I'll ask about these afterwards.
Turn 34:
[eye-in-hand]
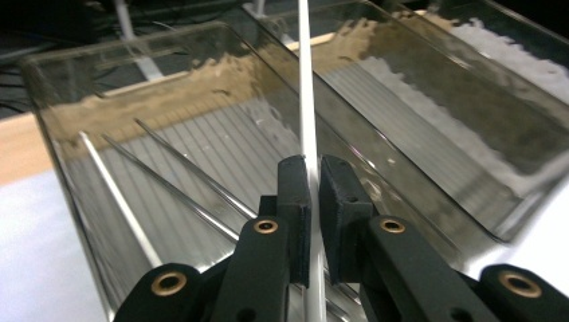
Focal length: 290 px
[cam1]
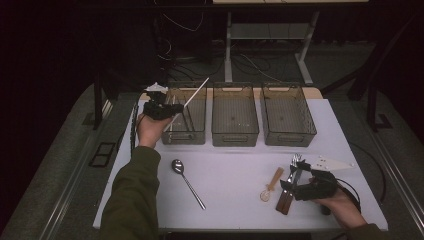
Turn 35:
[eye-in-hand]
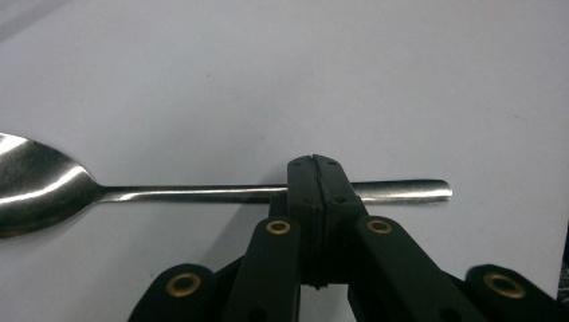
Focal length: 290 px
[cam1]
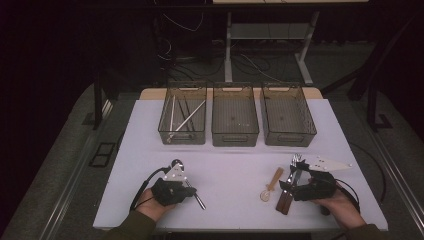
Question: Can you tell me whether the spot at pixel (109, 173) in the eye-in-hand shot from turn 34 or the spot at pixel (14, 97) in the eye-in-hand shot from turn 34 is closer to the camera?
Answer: spot at pixel (109, 173) in the eye-in-hand shot from turn 34

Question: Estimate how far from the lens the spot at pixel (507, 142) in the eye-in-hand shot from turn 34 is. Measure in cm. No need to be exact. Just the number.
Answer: 28

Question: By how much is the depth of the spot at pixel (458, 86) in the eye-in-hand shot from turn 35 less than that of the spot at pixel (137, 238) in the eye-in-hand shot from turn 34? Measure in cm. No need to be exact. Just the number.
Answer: 6

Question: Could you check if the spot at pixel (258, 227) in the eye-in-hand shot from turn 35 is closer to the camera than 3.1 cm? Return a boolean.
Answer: False

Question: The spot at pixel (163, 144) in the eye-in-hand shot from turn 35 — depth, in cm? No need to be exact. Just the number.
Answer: 12

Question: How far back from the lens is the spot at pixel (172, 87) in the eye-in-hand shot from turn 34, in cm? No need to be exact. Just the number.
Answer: 28

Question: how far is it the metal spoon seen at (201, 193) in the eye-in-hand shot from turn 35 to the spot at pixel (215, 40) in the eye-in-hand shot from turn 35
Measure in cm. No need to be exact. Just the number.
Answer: 8

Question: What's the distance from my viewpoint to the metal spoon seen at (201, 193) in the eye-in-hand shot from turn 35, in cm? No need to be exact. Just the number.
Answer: 11

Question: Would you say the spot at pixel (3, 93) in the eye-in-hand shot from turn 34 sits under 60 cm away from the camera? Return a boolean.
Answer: False

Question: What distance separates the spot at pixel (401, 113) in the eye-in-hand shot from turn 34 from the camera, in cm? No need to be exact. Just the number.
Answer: 34

